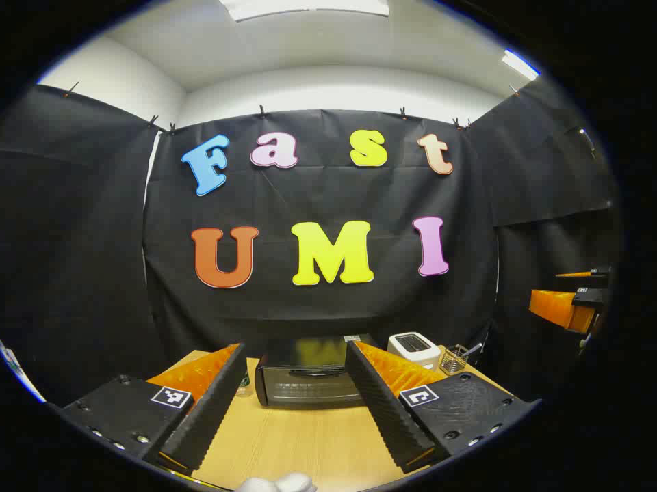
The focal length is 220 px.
viewer distance to point <397, 303> = 0.887 m.
depth reading for point <332, 218> = 0.899 m.
further back: point <191, 367> or point <174, 121> = Point <174, 121>.
Euclidean distance point <174, 121> to point <353, 216> = 1.342 m.
depth at point <220, 332> = 0.794 m.
lens-to-point <177, 173> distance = 0.840 m.
3D dist point <397, 303> to point <191, 367> = 0.909 m.
